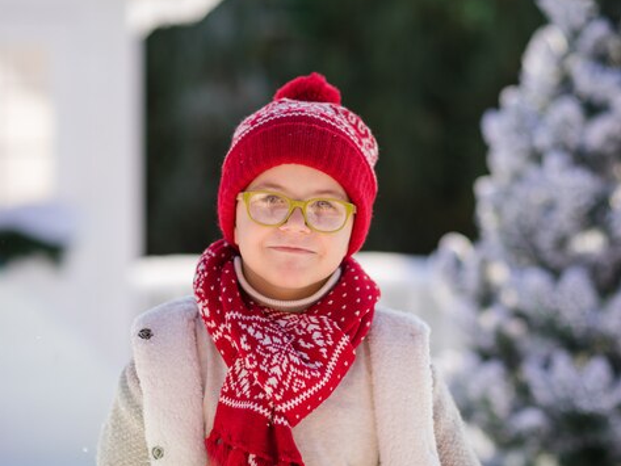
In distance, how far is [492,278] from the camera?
12.8 feet

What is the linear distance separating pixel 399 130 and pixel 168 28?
304 centimetres

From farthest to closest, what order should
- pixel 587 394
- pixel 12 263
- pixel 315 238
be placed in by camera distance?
pixel 12 263 > pixel 587 394 > pixel 315 238

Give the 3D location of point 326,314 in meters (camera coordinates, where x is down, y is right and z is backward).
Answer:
(0.15, 0.03, -1.92)

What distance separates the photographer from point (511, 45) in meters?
12.8

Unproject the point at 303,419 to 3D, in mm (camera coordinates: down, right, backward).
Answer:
(338, -12, -1903)

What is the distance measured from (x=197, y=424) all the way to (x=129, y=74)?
14.6 feet

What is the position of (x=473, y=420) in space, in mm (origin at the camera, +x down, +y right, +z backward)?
(682, 591, -3817)

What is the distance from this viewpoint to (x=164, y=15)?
7.00m

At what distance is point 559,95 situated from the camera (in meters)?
3.82

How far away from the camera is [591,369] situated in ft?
11.3

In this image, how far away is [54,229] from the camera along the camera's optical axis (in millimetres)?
5777

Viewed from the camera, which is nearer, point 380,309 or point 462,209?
point 380,309

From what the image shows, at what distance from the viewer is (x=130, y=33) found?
6052 mm

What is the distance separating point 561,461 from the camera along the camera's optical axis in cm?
368

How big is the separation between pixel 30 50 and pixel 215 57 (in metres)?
7.09

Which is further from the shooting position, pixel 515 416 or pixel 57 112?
pixel 57 112

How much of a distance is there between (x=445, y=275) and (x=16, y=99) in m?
2.98

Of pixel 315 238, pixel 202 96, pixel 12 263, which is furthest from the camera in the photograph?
pixel 202 96

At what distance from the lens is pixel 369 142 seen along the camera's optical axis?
201cm

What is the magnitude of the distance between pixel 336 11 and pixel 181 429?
11.7 metres

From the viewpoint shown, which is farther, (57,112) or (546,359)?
(57,112)

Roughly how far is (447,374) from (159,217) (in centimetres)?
902
